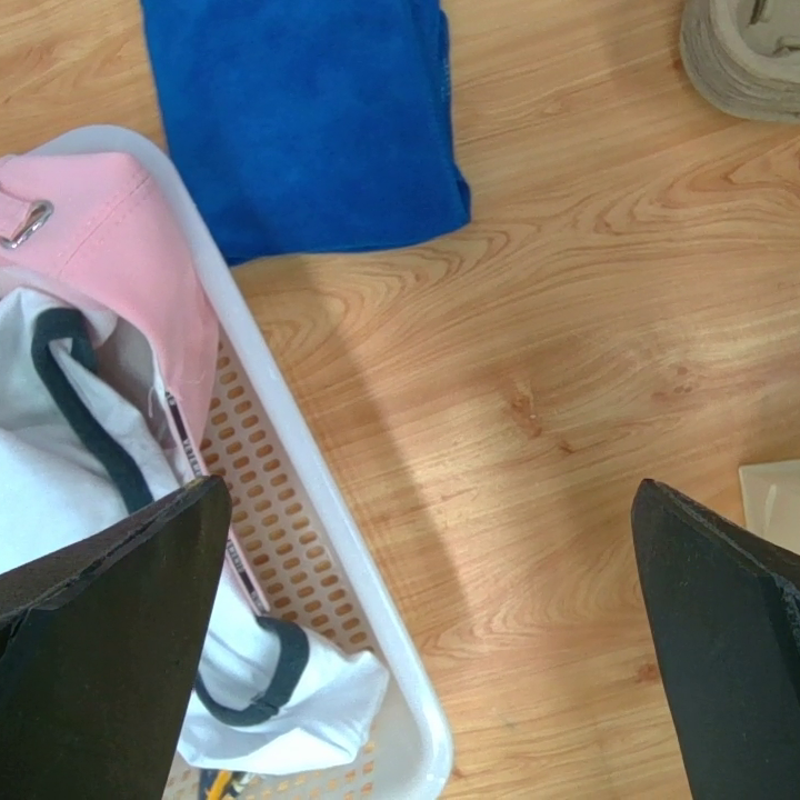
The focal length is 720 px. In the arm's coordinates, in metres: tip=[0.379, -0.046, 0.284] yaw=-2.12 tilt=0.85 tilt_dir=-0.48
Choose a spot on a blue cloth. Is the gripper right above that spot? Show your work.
Blue cloth: pixel (302, 81)
Where the gripper would land: (474, 427)
Gap right in the image ≈ -0.092 m
Gap up in the image ≈ 0.186 m
Image right, in the arm's axes = (cos(yaw), sin(yaw)) = (cos(-2.12), sin(-2.12)) = (-0.522, -0.853)
Image up, in the arm's axes = (-sin(yaw), cos(yaw)) = (0.853, -0.522)
Move = gap right · image right + gap up · image up = -0.092 · (-0.522, -0.853) + 0.186 · (0.853, -0.522) = (0.207, -0.019) m
Target = tip + move = (0.379, -0.046) + (0.207, -0.019) = (0.586, -0.065) m
Distance to move = √(0.207² + (-0.019)²) = 0.208 m
Lined up (within 0.02 m)? 0.208 ≥ 0.02, so no
